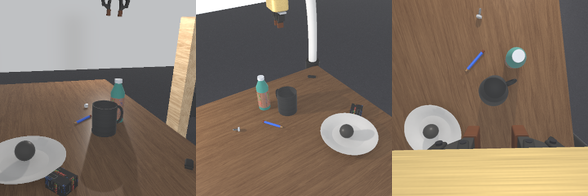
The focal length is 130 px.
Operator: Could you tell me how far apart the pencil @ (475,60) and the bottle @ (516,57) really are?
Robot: 8.2 inches
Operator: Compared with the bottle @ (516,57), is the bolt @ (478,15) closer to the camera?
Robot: No
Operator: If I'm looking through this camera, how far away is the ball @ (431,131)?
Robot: 20.0 inches
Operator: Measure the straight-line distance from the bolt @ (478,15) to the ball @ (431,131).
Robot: 17.4 inches
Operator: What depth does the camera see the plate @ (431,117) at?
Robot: 21.7 inches
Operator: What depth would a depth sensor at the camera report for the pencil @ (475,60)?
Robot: 19.1 inches
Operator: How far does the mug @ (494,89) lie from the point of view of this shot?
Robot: 20.0 inches
